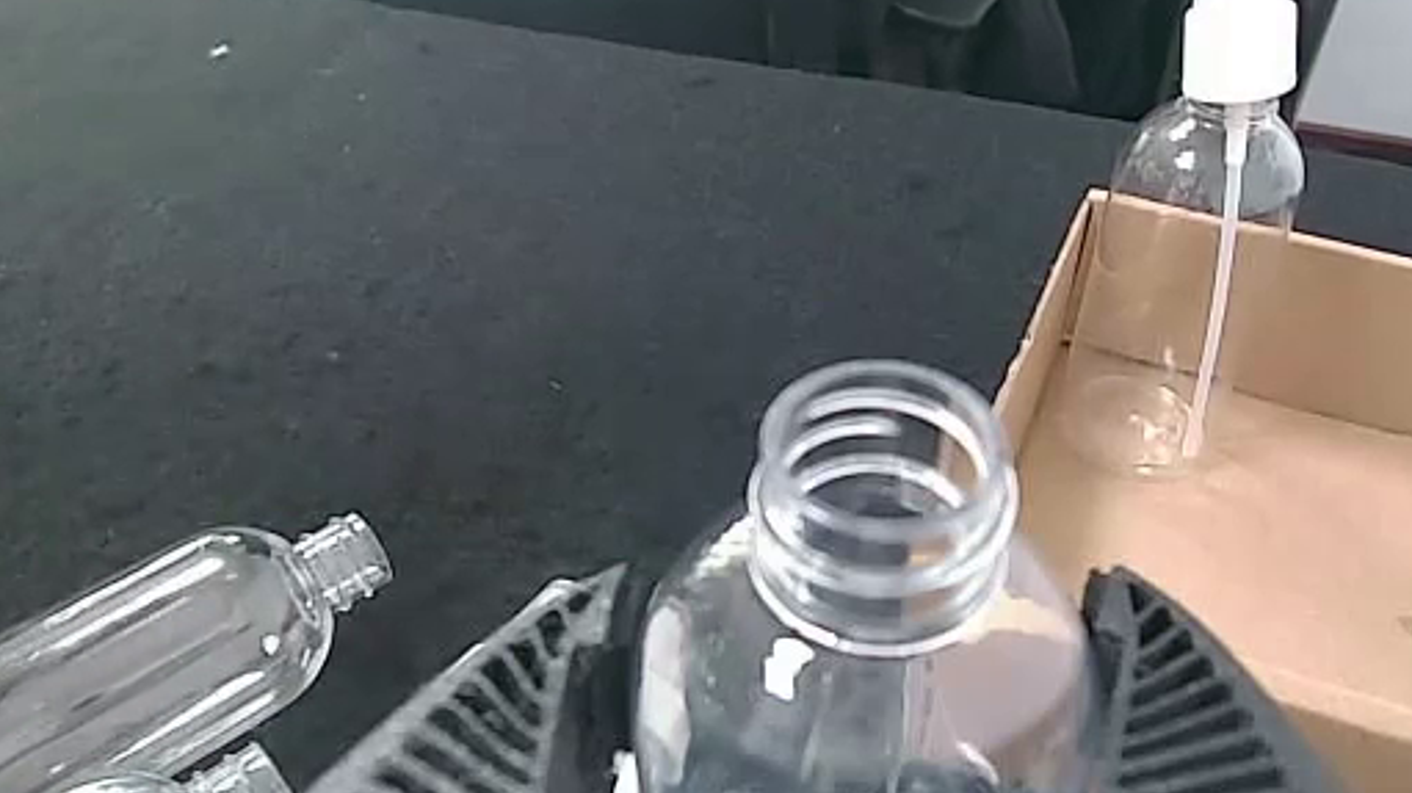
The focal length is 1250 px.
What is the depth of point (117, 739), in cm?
25.2
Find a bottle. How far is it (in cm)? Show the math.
Location: (866, 703)
Opposite edges: (636, 712), (1092, 712)
Apparent span = 1092 - 636 = 456 px
True span ≈ 4.1 cm
Depth = focal length · true span / apparent span = 1250 · 4.1 / 456 = 11.2 cm
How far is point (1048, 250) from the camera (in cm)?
37.8
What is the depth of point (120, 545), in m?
0.298
